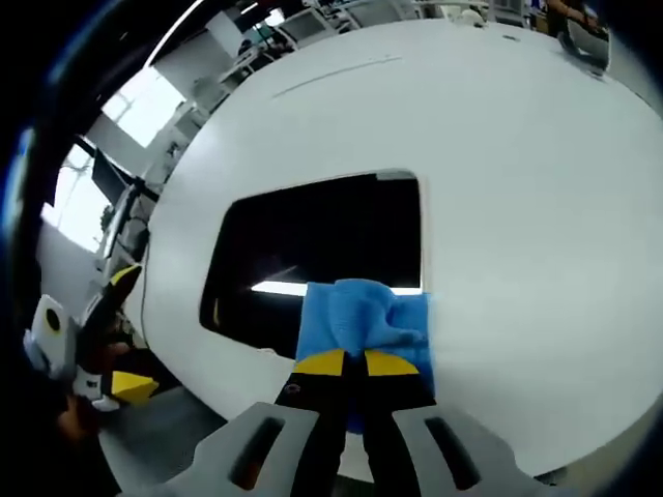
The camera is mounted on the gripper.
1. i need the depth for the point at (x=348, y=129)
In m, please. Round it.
About 0.23 m.
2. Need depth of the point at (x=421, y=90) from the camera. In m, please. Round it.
About 0.21 m.
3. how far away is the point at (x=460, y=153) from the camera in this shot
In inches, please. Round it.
About 6 in.
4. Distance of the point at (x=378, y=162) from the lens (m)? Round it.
About 0.19 m.
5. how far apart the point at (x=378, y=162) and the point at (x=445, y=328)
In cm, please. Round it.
About 15 cm.
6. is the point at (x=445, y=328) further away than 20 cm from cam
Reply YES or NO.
NO.
